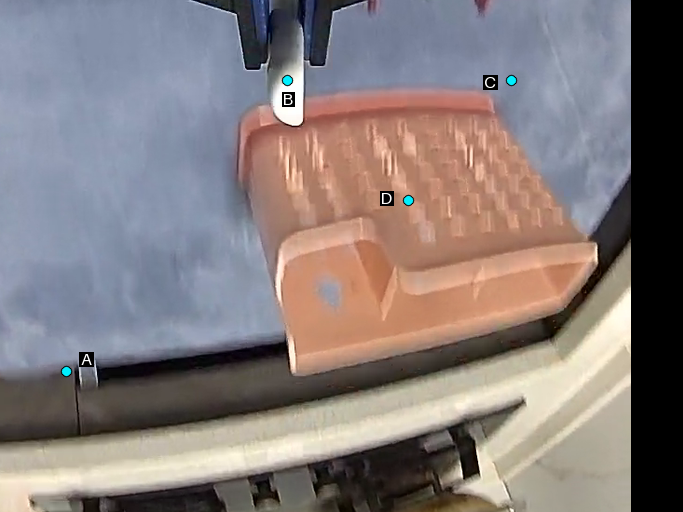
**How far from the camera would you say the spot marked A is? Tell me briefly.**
It's roughly 72.2cm from the lens.

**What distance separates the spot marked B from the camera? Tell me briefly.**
About 12.2cm.

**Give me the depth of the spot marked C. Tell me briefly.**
39.3cm.

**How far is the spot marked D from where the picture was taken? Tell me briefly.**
Somewhere near 31.5cm.

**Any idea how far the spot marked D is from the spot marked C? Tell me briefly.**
roughly 15.5cm

